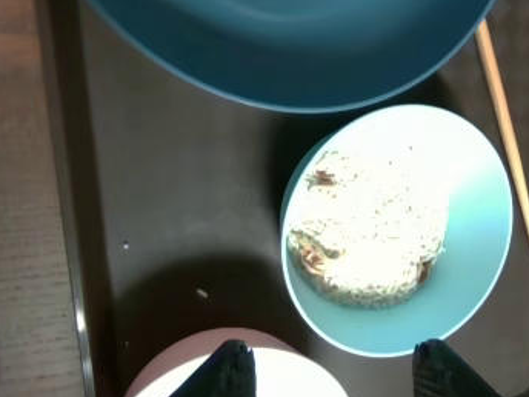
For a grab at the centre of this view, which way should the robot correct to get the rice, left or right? right
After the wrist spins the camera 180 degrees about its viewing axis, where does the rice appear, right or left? left
